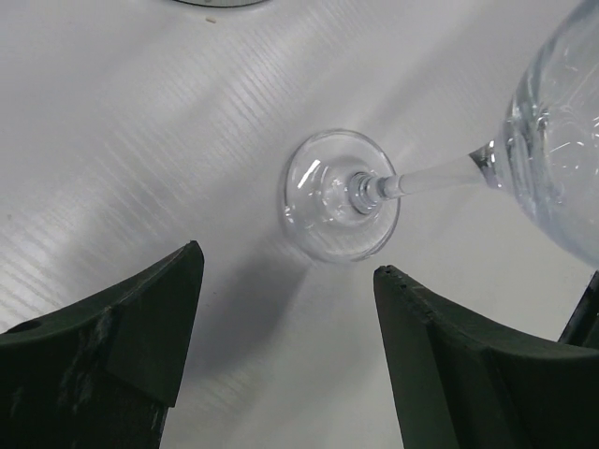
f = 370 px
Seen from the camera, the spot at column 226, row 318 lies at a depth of 0.167 m.
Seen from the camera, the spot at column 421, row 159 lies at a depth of 0.213 m.
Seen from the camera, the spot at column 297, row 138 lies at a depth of 0.181 m.
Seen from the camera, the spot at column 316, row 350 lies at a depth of 0.184 m.
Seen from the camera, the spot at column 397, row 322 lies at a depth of 0.115 m.
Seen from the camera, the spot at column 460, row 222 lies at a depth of 0.225 m.
